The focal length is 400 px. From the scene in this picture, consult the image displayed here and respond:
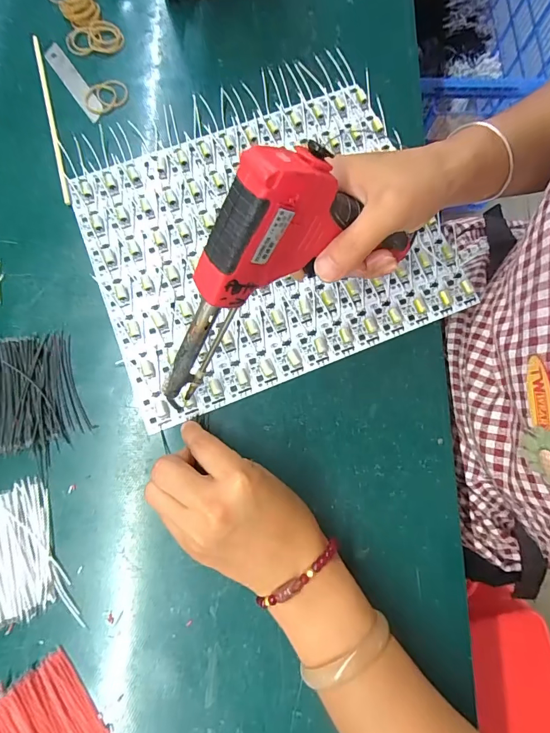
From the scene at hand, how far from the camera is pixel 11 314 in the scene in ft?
1.088

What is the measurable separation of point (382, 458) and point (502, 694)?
62.1 centimetres

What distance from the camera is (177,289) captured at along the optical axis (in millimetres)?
339

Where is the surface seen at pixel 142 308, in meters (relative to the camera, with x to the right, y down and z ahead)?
(-0.111, -0.049, 0.336)

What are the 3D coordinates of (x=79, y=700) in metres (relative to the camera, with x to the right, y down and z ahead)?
(-0.132, 0.226, 0.271)

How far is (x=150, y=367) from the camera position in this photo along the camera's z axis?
0.324 metres

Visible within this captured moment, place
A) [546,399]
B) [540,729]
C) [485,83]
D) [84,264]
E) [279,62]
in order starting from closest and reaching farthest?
[546,399] → [84,264] → [279,62] → [540,729] → [485,83]

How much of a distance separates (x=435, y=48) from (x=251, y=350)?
1257 mm

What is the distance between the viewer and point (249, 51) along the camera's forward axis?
1.321 feet

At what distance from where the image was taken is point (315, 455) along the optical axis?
0.309 m

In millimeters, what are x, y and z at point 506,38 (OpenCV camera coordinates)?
(586, -832, 1016)

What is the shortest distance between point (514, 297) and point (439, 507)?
0.159 m

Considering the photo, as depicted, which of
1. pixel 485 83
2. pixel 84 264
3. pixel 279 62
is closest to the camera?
pixel 84 264

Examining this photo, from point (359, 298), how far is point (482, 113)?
2.494 ft

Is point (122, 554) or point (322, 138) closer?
point (122, 554)

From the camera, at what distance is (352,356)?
327mm

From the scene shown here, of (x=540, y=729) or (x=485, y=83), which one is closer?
(x=540, y=729)

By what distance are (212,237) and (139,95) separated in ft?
0.911

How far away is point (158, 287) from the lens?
0.339 meters

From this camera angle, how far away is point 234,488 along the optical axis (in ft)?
0.761

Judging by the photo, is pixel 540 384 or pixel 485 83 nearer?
pixel 540 384

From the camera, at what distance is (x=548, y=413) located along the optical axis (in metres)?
0.212

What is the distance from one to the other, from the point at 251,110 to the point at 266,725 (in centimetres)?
49.7
